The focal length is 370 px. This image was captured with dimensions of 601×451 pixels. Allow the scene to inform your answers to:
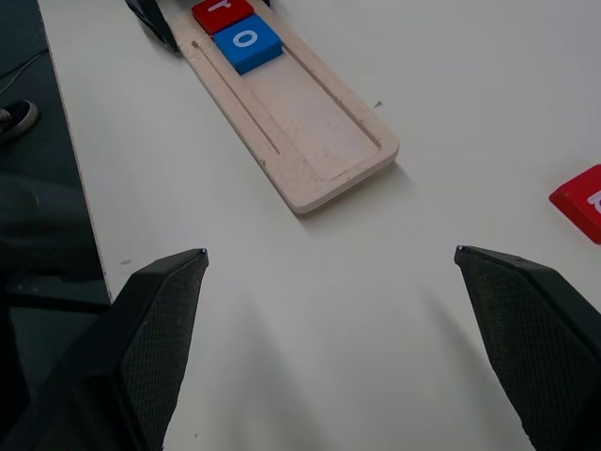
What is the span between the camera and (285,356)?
157mm

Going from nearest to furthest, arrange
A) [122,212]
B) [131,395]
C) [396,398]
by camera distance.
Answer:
1. [131,395]
2. [396,398]
3. [122,212]

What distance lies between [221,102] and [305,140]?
54 mm

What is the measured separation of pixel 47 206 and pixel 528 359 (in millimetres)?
409

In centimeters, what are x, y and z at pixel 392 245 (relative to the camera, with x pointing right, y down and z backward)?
(4.7, 1.1, -17.8)

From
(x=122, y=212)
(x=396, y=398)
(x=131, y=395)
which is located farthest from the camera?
(x=122, y=212)

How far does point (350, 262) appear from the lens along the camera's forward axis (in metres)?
0.175

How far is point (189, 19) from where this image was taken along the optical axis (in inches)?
9.64

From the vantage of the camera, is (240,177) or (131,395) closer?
(131,395)

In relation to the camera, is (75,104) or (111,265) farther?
(75,104)

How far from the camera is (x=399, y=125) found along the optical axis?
210mm

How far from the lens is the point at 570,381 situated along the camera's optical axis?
6.2 cm

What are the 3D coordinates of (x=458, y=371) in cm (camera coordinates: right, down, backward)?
(6.8, 6.1, -15.2)

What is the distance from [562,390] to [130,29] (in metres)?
0.294

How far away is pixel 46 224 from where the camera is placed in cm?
35.7

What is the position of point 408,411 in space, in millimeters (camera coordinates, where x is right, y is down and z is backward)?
(45, 74, -146)

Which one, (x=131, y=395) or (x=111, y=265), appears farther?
(x=111, y=265)

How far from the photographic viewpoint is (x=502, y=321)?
0.082m

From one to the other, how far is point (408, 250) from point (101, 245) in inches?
5.84

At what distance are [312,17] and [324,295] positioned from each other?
0.195 metres

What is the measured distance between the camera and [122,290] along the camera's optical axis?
72 mm

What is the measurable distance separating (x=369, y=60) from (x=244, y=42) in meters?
0.079

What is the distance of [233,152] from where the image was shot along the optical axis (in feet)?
0.662
